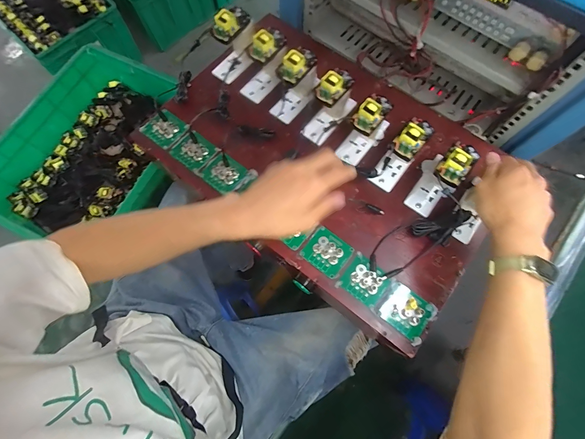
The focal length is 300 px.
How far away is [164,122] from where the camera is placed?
54.1 centimetres

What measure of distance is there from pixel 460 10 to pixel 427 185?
0.986 feet

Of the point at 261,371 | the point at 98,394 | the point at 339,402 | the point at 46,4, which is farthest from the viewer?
the point at 46,4

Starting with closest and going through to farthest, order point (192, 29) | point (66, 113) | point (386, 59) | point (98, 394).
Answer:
point (98, 394) → point (386, 59) → point (66, 113) → point (192, 29)

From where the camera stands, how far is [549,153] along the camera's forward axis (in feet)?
4.36

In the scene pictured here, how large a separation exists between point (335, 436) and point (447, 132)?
1.05 m

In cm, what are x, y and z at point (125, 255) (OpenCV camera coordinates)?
(-20.6, 4.4, 36.7)

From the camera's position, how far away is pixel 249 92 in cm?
57.4

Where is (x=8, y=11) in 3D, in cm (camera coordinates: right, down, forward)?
(-122.6, -89.7, 128.2)

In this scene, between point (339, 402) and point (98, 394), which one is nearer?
point (98, 394)

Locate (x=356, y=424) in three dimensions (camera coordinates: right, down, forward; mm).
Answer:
(225, 722, 1050)

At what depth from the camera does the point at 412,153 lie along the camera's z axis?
1.451ft

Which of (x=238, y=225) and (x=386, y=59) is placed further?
(x=386, y=59)

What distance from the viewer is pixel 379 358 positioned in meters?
1.16

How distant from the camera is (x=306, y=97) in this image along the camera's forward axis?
554 mm

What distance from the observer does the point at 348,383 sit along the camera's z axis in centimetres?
112.6

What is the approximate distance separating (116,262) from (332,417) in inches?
41.05

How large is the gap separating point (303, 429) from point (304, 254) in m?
0.94

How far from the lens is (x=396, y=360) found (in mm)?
1130

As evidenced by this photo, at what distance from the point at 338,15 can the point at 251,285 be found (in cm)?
92.6

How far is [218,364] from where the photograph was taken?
55.9cm

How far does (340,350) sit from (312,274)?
0.25m

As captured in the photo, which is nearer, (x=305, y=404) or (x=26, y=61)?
(x=305, y=404)
